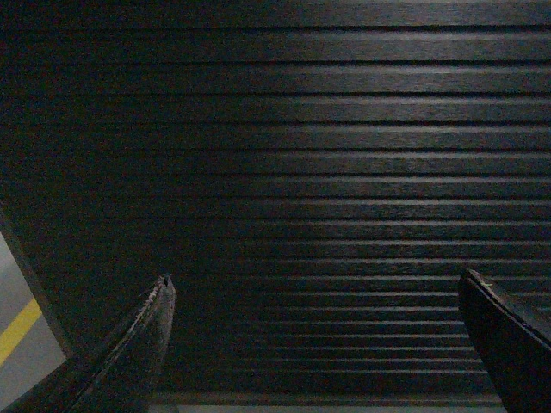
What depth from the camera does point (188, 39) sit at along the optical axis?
246 millimetres

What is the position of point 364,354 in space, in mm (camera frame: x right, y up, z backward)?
(95, -167, -410)

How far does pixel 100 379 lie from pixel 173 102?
0.242m

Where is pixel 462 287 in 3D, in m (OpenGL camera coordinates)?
(0.050, -0.021, -0.096)

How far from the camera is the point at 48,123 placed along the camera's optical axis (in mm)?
281

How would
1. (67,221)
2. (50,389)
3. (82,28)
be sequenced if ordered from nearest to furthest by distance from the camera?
(50,389), (82,28), (67,221)

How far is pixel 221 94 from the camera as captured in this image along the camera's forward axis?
26.6 centimetres

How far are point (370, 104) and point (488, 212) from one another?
0.149 meters

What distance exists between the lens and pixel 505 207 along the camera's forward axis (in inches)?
12.08

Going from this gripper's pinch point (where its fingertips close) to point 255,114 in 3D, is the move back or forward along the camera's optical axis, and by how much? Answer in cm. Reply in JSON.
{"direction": "forward", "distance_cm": 17.3}

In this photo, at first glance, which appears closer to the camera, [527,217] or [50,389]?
[50,389]

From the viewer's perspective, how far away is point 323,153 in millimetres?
289

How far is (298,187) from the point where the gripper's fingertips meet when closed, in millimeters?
209

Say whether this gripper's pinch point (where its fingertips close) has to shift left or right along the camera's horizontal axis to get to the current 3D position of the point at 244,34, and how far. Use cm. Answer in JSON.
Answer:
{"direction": "left", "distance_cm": 3.7}

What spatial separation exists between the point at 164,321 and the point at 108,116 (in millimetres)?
240

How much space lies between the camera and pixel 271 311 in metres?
0.377

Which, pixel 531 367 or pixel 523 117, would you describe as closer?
pixel 531 367

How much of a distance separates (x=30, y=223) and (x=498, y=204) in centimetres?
43.1

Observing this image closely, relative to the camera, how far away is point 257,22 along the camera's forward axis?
240 mm

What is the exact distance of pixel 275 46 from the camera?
0.813 ft

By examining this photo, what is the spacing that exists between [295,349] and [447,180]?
254 mm

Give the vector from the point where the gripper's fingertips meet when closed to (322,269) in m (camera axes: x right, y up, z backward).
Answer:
(0.029, -0.033, -0.250)

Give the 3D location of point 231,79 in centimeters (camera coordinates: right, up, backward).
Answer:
(-4.0, 10.1, -26.0)

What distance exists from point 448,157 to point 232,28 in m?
0.198

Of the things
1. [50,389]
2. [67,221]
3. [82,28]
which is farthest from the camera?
[67,221]

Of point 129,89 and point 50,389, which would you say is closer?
point 50,389

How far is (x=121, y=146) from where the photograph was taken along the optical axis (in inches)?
11.29
